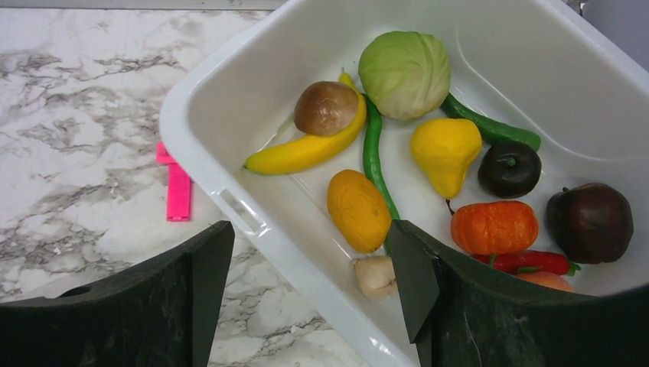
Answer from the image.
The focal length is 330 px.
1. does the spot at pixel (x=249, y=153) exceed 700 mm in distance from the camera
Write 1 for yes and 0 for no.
0
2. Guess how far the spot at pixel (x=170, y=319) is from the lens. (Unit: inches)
3.5 in
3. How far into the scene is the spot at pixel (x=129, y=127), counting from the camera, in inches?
15.5 in
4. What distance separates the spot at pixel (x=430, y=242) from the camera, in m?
0.112 m
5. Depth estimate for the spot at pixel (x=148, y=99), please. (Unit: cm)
40.1 cm
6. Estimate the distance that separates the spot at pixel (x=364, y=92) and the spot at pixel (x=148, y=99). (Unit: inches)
10.4 in
